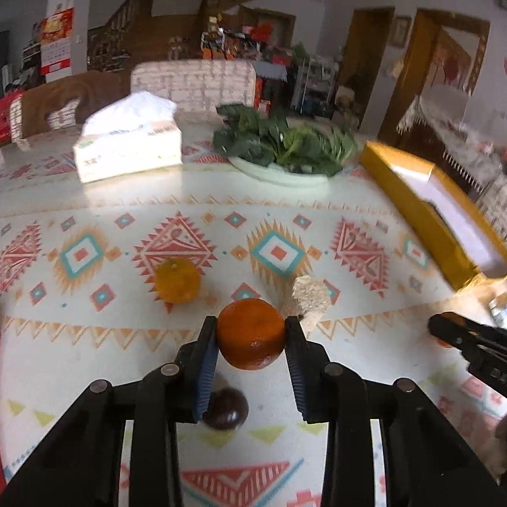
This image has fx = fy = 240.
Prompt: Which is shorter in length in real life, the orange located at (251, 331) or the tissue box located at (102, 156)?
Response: the orange

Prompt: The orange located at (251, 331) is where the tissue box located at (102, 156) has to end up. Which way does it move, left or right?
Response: right

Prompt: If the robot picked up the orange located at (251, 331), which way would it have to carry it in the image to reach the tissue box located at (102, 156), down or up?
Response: up

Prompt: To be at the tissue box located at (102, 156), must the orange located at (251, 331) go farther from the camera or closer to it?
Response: farther

